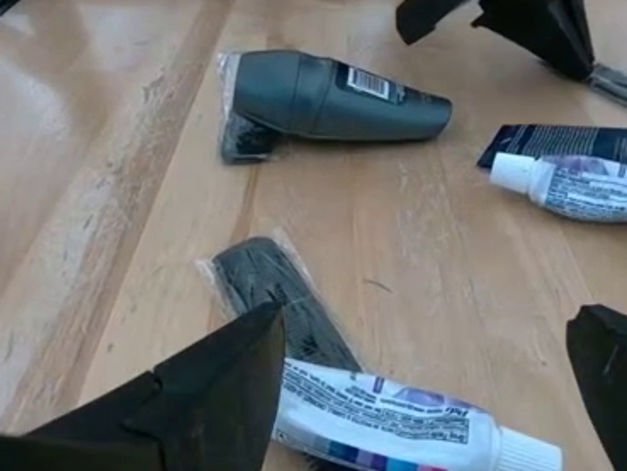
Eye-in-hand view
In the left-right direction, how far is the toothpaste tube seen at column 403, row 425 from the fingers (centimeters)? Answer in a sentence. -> The off-center distance of the toothpaste tube seen at column 403, row 425 from the gripper centerline is 0.3cm left.
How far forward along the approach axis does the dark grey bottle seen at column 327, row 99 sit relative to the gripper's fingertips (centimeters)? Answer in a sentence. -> Looking down the gripper's axis, the fingertips are behind the dark grey bottle seen at column 327, row 99 by 18.1cm.
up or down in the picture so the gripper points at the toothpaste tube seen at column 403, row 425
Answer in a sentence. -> In this camera frame, the fingers aim at the toothpaste tube seen at column 403, row 425 once they move down.
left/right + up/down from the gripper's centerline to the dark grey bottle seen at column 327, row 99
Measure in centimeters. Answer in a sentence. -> In the plane normal to the approach direction, the tool must move to align with the dark grey bottle seen at column 327, row 99 by 3.4cm left and 2.1cm up.
